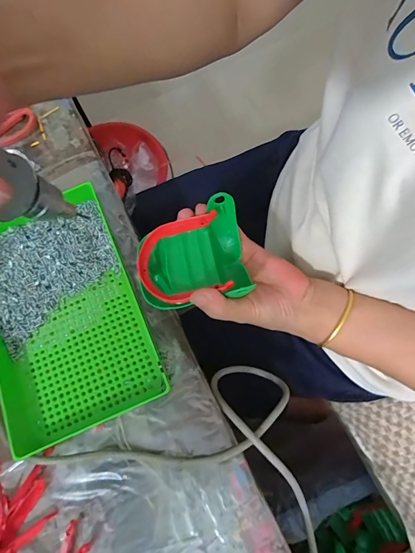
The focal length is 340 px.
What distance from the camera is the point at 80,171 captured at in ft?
1.44

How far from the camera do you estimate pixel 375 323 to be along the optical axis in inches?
12.11

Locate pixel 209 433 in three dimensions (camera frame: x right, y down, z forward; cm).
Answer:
(0.1, 15.1, 34.2)

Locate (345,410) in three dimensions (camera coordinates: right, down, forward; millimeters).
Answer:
(203, 196, 527)

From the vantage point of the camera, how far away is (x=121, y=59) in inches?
9.53

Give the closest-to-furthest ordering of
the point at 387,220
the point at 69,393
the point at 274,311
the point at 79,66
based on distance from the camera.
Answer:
the point at 79,66 < the point at 387,220 < the point at 274,311 < the point at 69,393

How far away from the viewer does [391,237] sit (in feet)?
0.80

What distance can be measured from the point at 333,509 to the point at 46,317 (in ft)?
1.70

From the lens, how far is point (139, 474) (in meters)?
0.33

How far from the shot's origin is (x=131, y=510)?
12.67 inches

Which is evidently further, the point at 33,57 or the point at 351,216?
the point at 351,216

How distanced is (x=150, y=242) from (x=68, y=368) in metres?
0.16

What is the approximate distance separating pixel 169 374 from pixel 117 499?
4.59 inches

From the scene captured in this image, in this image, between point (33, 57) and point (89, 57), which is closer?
point (33, 57)

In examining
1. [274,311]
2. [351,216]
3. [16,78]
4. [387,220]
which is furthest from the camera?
[274,311]

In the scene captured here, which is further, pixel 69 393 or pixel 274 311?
pixel 69 393

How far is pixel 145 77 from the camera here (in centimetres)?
26.7

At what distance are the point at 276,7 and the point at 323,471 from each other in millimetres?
671

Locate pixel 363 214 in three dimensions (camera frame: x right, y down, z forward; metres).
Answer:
(0.117, -0.047, 0.259)

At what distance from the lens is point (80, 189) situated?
1.264ft

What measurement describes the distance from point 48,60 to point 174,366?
0.28 metres

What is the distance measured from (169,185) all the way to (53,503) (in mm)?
453

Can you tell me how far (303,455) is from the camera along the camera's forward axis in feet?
2.26
